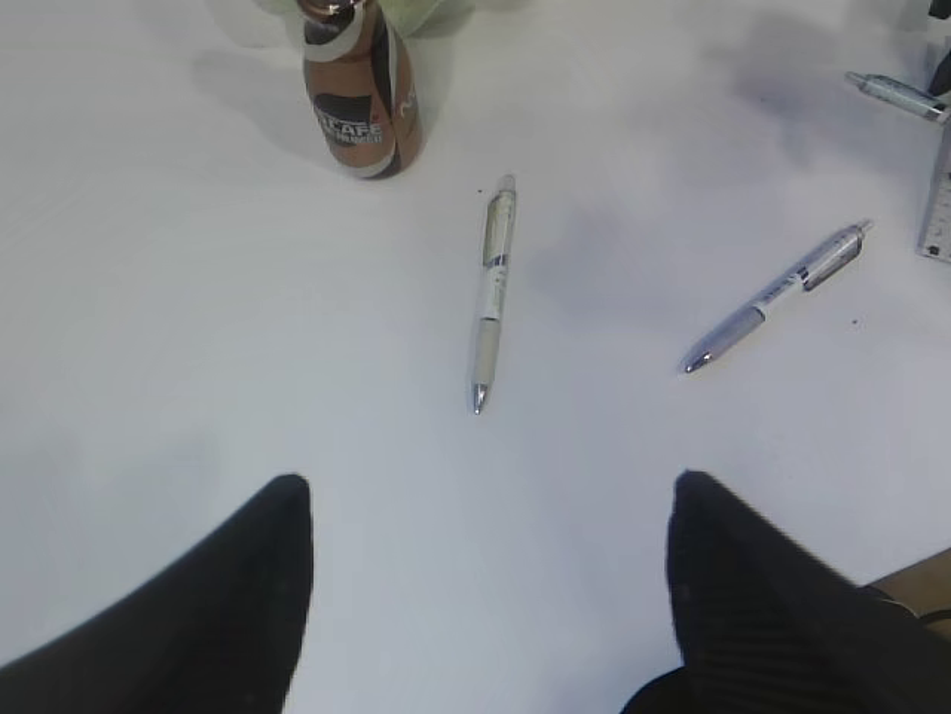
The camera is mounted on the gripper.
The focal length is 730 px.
How should I move — left/right, up/down — so the gripper aims at the bottle at pixel <358, 73> (metres)? Use a full sentence.
Before approaching the bottle at pixel <358, 73>, the arm must first move 0.061 m to the left and 0.062 m up.
Check whether the pen at pixel <837, 252> sits less than 0.2 m away from the jaw tips.
No.
how far forward must the claw go to be level with the bottle at pixel <358, 73>
(Unit: metres) Use a full sentence.
Depth-wise, along the approach, the bottle at pixel <358, 73> lies in front of the fingers by 0.278 m.
